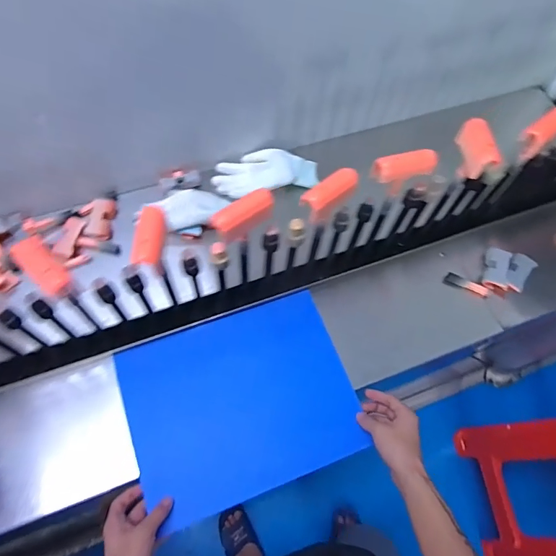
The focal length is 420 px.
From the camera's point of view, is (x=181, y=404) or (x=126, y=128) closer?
(x=181, y=404)

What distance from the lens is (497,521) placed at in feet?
4.001

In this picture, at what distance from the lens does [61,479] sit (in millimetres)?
1340

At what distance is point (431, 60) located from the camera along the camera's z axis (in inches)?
32.84

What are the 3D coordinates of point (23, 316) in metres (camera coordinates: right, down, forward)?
(-0.319, 0.048, 0.523)

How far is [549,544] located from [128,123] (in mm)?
1396

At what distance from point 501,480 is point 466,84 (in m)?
1.083

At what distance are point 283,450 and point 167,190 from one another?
511 mm

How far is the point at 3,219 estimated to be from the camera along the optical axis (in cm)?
74.2

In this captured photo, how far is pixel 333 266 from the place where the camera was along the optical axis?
732 mm

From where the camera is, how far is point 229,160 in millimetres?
870

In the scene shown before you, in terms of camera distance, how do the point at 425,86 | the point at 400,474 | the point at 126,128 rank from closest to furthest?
the point at 400,474
the point at 126,128
the point at 425,86

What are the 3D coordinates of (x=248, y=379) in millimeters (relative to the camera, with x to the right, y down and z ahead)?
(-49, 166, 683)

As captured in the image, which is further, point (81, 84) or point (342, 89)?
point (342, 89)

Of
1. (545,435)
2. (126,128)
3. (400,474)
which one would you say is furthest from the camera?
(545,435)

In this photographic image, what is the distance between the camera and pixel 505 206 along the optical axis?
79.4 centimetres

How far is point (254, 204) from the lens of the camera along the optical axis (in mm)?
500

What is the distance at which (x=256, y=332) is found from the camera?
697mm

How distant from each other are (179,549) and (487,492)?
96.8 cm

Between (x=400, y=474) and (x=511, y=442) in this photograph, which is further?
(x=511, y=442)

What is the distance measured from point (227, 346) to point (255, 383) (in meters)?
0.075

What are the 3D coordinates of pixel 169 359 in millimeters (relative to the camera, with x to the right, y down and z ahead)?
(-170, 128, 652)

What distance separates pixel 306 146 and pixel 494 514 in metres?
1.191
